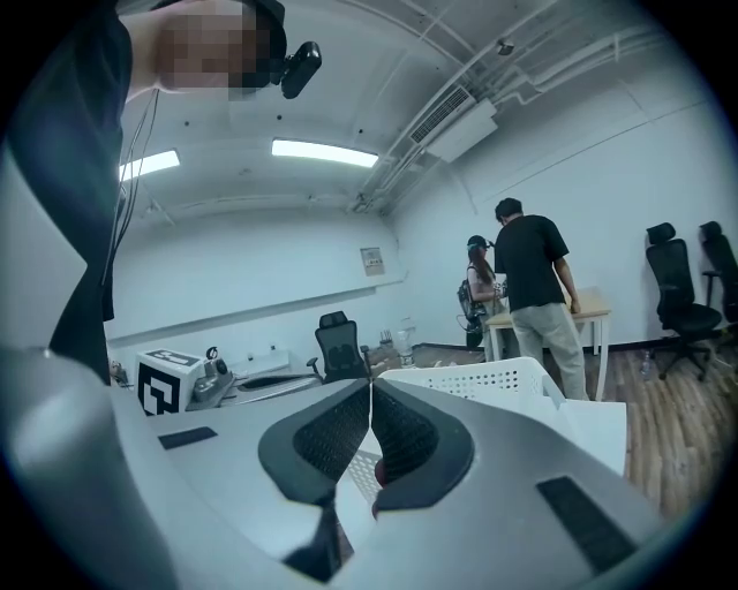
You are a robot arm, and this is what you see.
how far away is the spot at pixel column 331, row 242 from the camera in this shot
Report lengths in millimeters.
2981 mm
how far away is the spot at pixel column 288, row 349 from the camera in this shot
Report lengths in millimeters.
2465 mm
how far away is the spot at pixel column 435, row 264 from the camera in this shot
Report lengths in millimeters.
2897 mm
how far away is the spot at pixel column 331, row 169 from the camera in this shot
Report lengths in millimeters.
2368 mm
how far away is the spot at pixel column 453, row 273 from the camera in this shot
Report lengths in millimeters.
2629 mm
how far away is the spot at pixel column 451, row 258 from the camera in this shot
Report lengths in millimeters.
2614 mm
